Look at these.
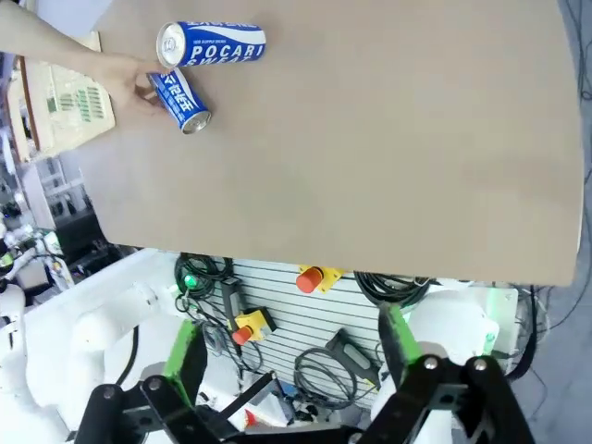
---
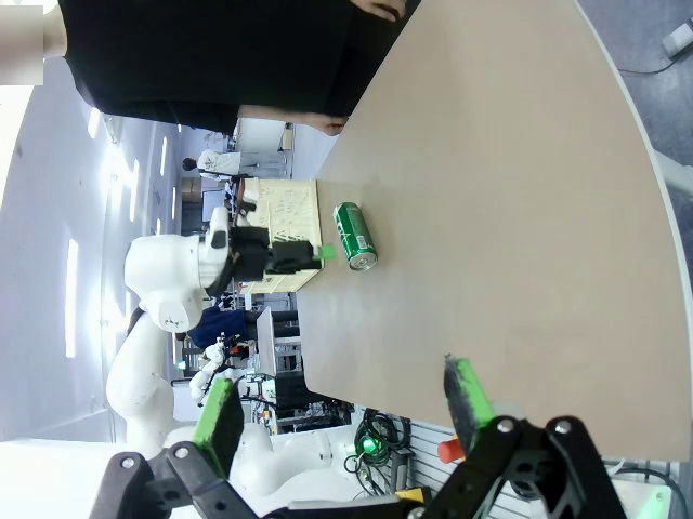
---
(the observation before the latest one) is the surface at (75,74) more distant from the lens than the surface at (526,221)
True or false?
True
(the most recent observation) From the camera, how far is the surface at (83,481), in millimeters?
The camera is 1397 millimeters from the surface at (83,481).
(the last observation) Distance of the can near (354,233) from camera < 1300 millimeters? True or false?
True
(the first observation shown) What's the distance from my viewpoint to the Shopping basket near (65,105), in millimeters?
546 millimeters.
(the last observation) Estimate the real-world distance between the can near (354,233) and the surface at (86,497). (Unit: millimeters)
It comes to 1775 millimeters.
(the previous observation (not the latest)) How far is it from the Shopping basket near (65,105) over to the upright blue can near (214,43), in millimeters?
469 millimeters
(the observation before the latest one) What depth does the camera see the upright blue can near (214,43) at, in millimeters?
That's 306 millimeters.
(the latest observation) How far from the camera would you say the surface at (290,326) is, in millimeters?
I'd say 3611 millimeters.
